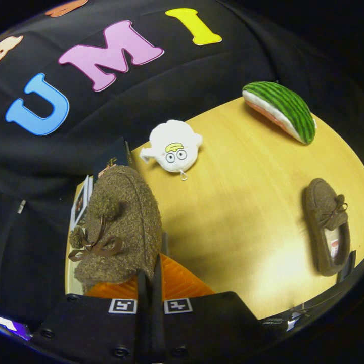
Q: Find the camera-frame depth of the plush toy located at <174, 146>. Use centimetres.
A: 46.6 centimetres
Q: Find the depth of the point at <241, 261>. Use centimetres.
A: 30.8 centimetres
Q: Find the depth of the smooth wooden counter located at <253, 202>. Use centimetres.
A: 37.4 centimetres
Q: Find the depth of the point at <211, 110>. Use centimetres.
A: 64.5 centimetres
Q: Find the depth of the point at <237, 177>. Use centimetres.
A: 43.4 centimetres
